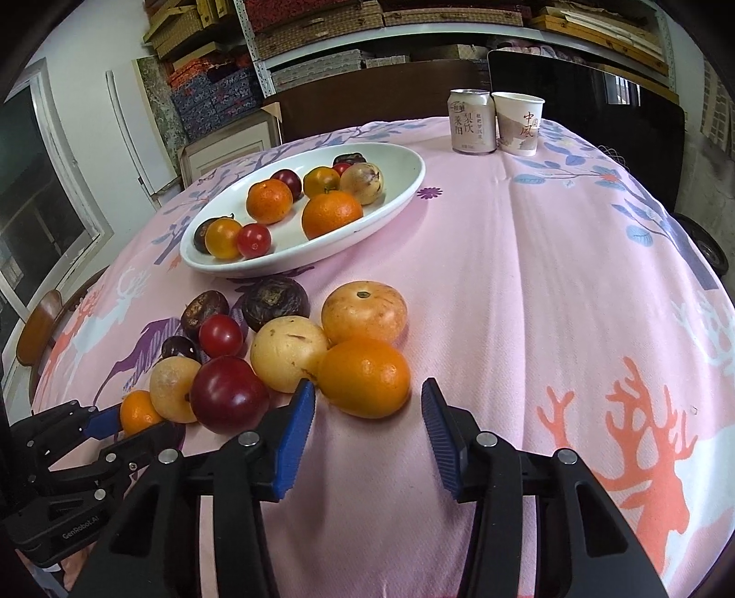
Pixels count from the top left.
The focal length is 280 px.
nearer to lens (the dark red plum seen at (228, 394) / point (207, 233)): The dark red plum seen at (228, 394).
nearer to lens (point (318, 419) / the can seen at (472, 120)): Point (318, 419).
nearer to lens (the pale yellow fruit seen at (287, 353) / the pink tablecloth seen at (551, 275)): The pale yellow fruit.
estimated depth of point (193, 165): 43 in.
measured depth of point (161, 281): 10 in.
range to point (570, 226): 7 in.
